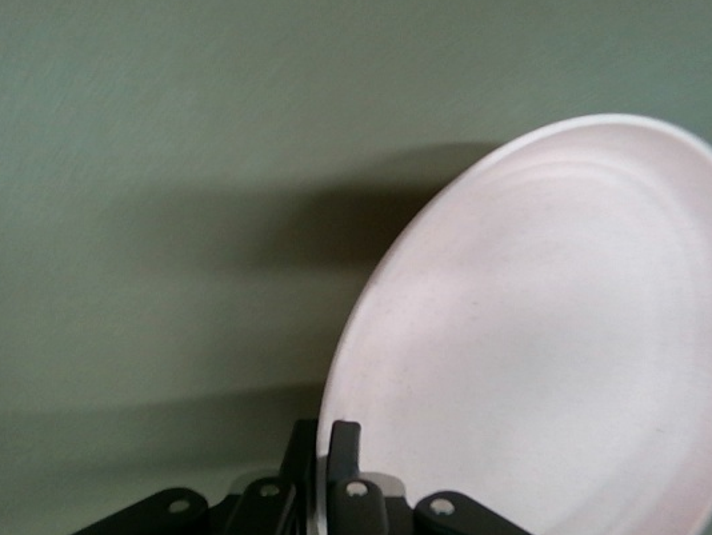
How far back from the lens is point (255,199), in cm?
17.9 centimetres

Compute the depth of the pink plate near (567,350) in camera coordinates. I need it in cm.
18.2 centimetres

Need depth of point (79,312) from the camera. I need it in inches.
6.9 inches

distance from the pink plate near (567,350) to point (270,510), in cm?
12.1 centimetres

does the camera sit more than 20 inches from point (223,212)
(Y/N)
N

